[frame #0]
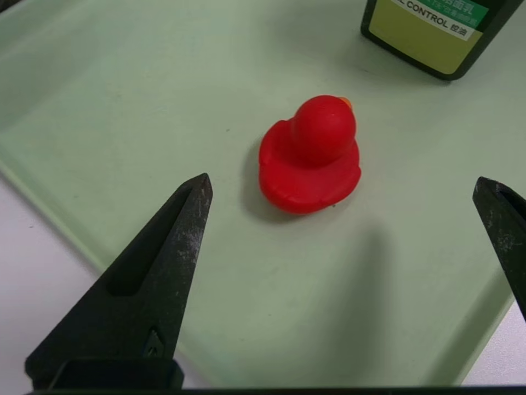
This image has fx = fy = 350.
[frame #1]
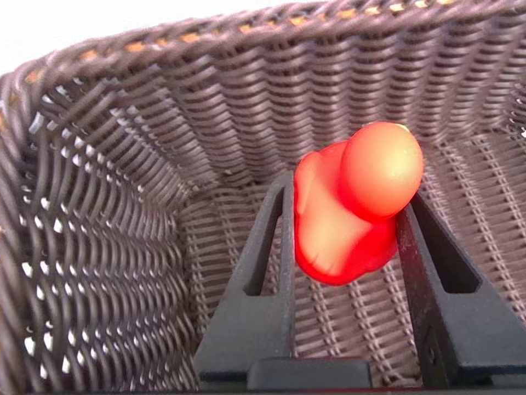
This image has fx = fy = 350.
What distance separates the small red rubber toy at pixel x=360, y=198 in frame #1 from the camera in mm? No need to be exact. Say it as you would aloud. Ninety-four millimetres
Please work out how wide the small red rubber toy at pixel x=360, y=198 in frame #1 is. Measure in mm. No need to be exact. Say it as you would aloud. Thirty-two millimetres
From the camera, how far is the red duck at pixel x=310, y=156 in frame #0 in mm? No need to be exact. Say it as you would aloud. One hundred forty-three millimetres
